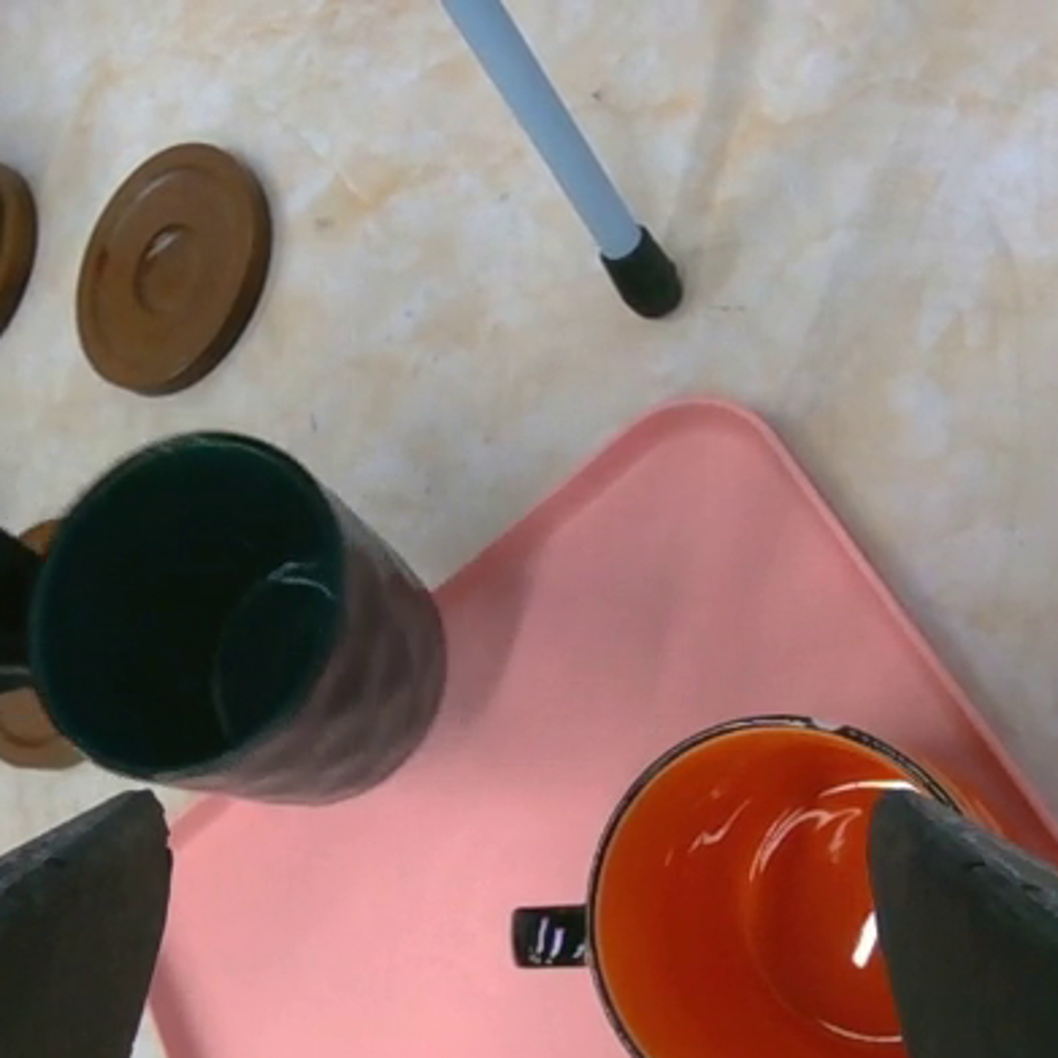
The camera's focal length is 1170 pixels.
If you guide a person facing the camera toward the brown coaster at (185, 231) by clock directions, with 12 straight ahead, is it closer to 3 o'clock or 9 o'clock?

3 o'clock

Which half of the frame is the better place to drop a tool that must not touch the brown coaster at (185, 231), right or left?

right

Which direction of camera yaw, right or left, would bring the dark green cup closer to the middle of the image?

left

